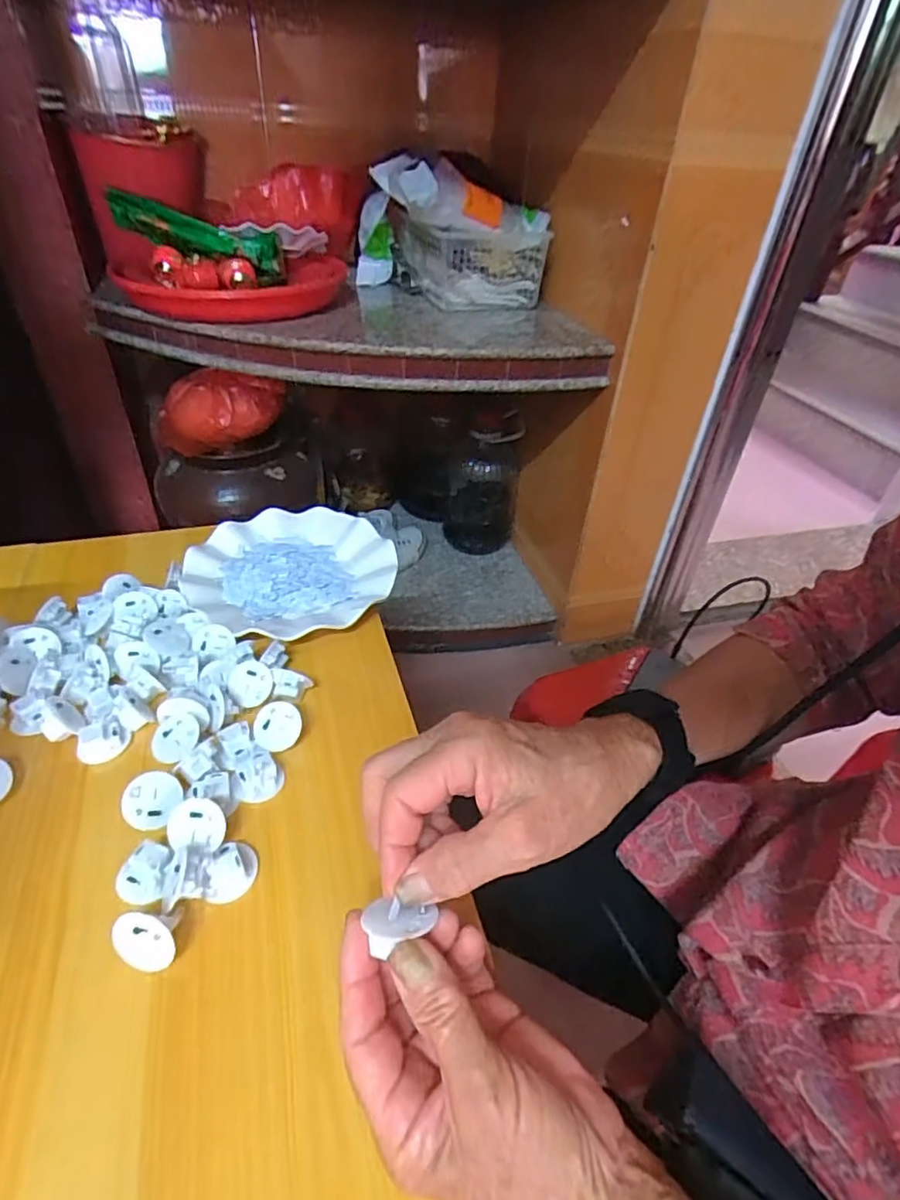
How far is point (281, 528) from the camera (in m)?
0.533
